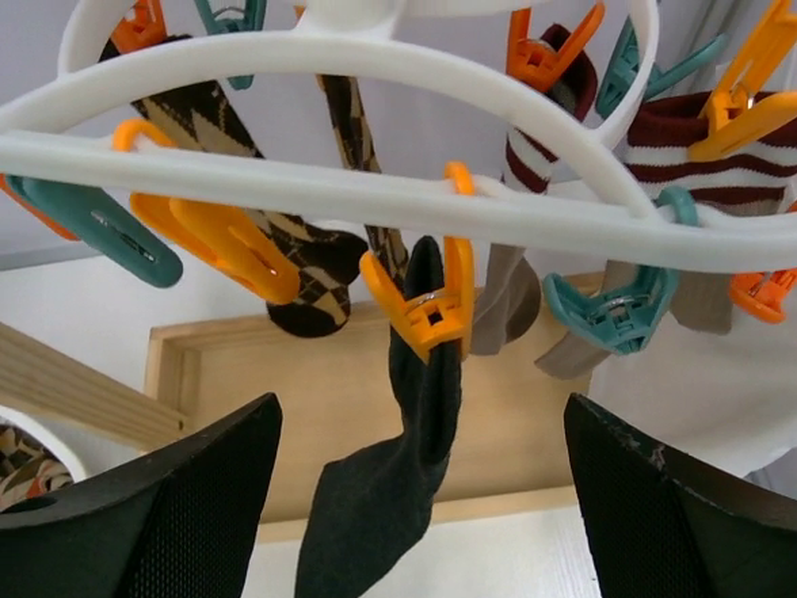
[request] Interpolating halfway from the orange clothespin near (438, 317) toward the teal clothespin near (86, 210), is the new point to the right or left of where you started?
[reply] left
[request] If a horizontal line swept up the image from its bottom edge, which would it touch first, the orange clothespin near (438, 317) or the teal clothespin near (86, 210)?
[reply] the orange clothespin
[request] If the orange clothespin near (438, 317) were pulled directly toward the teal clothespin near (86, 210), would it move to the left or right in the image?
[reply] left
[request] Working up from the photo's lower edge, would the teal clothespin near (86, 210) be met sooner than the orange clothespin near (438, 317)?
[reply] no
